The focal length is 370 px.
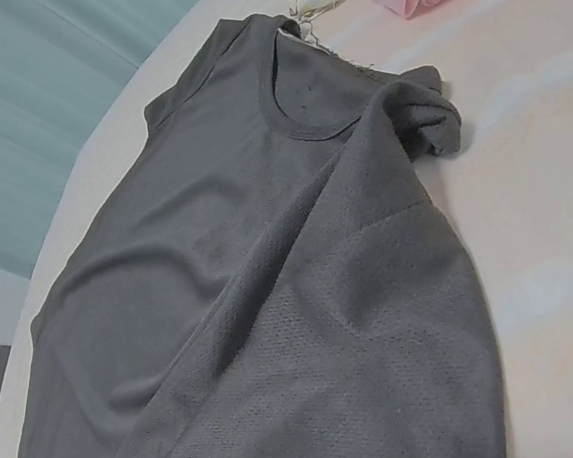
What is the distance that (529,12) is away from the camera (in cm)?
14.8

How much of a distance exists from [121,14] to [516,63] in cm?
169.4

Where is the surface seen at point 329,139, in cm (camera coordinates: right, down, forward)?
(2.1, -4.5, 19.1)

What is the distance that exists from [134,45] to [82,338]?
1531 millimetres

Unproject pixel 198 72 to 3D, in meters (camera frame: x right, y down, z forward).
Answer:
(-0.105, -0.186, 0.446)

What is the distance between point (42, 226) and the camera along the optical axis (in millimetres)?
2141

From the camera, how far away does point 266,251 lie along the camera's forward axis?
0.518 ft

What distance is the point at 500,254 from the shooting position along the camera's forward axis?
0.103 meters

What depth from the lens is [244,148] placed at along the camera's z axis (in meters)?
0.256

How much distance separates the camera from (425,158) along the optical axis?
146mm

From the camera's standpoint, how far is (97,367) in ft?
0.937

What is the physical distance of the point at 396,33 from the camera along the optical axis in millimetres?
213

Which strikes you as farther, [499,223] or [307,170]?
[307,170]

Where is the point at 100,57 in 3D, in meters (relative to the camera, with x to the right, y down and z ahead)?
(-0.782, -0.742, 1.521)

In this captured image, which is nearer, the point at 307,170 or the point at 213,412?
the point at 213,412

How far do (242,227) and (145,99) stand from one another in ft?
2.119

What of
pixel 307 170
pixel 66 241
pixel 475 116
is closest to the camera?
pixel 475 116

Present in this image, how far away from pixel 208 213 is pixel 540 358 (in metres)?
0.210

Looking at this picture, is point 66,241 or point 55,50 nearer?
point 66,241

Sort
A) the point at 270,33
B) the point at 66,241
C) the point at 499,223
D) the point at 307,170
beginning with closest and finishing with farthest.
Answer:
the point at 499,223
the point at 307,170
the point at 270,33
the point at 66,241

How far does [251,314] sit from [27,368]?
2.157 feet

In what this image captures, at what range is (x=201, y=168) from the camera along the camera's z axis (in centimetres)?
29.5

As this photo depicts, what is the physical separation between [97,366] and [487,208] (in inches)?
12.15
